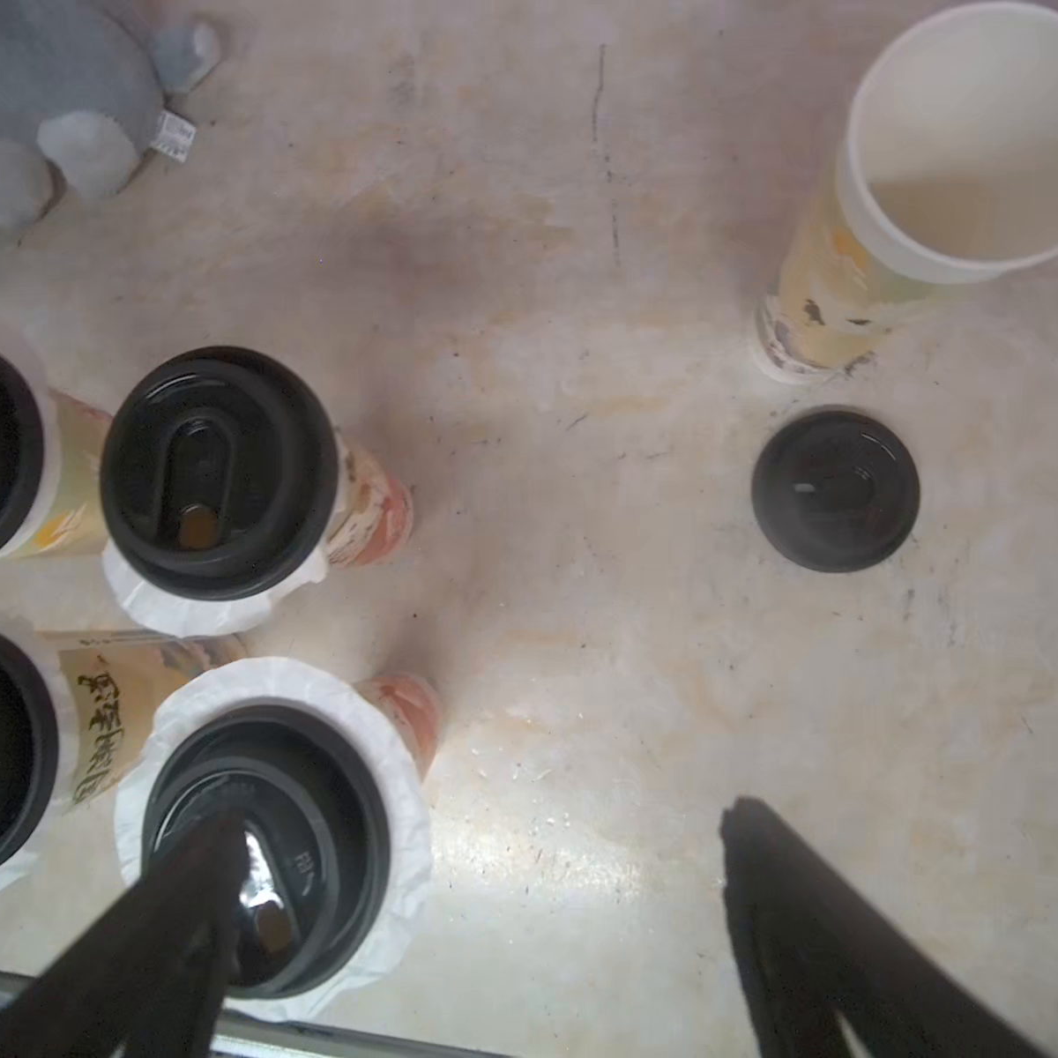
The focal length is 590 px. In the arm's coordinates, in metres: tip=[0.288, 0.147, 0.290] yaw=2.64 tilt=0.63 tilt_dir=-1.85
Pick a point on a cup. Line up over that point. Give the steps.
Cup: pixel (991, 148)
Spot straight below the gripper: (551, 679)
Gap right in the picture ≈ 0.163 m
Gap up in the picture ≈ 0.187 m
Picture right, in the arm's axes = (cos(yaw), sin(yaw)) = (cos(2.64), sin(2.64)) = (-0.877, 0.481)
Picture up, in the arm's axes = (-sin(yaw), cos(yaw)) = (-0.481, -0.877)
Move = gap right * picture right + gap up * picture up = 0.163 * (-0.877, 0.481) + 0.187 * (-0.481, -0.877) = (-0.233, -0.086) m
Goal = tip + move = (0.288, 0.147) + (-0.233, -0.086) = (0.055, 0.061) m
Distance to move = sqrt((-0.233)^2 + (-0.086)^2) = 0.248 m
Already lined up (within 0.02 m)? 0.248 >= 0.02, so no
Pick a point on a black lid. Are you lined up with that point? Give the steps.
Black lid: pixel (220, 438)
Spot straight below the gripper: (551, 679)
Gap right in the picture ≈ -0.109 m
Gap up in the picture ≈ 0.094 m
Picture right, in the arm's axes = (cos(yaw), sin(yaw)) = (cos(2.64), sin(2.64)) = (-0.877, 0.481)
Picture up, in the arm's axes = (-sin(yaw), cos(yaw)) = (-0.481, -0.877)
Move = gap right * picture right + gap up * picture up = -0.109 * (-0.877, 0.481) + 0.094 * (-0.481, -0.877) = (0.050, -0.135) m
Goal = tip + move = (0.288, 0.147) + (0.050, -0.135) = (0.338, 0.012) m
Distance to move = sqrt(0.050^2 + (-0.135)^2) = 0.144 m
Lined up (within 0.02 m)? 0.144 >= 0.02, so no
